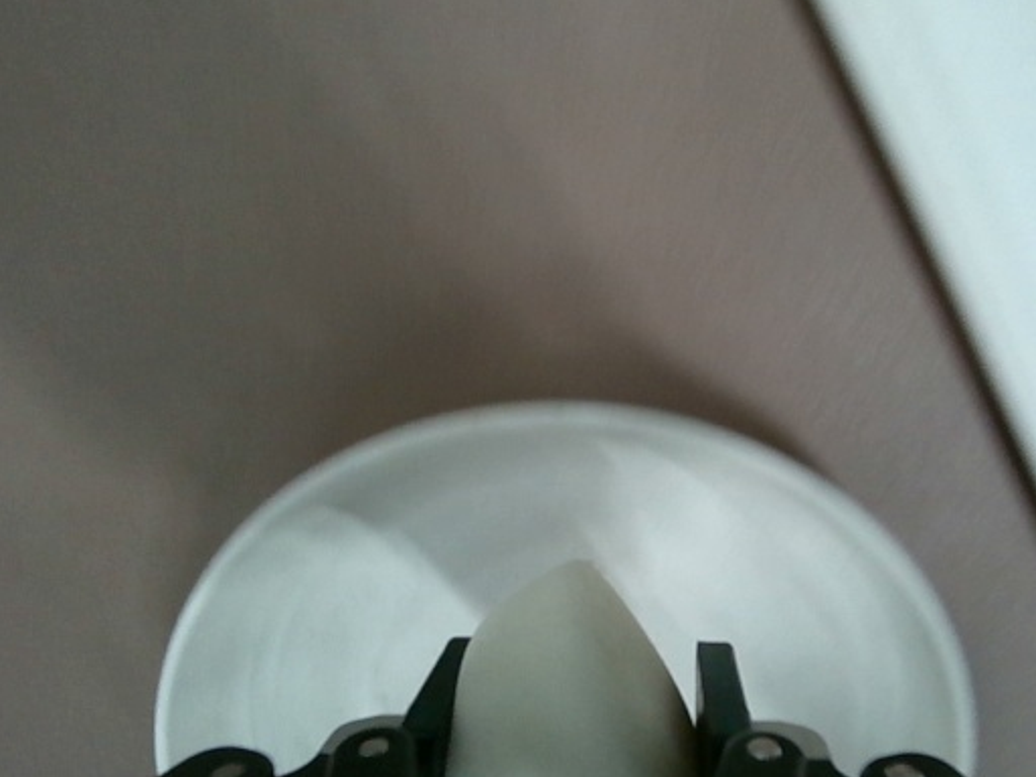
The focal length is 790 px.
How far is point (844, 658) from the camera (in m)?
0.204
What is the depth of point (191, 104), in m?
0.162
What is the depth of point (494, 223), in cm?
17.1
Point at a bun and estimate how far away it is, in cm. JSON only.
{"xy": [571, 741], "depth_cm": 12.0}
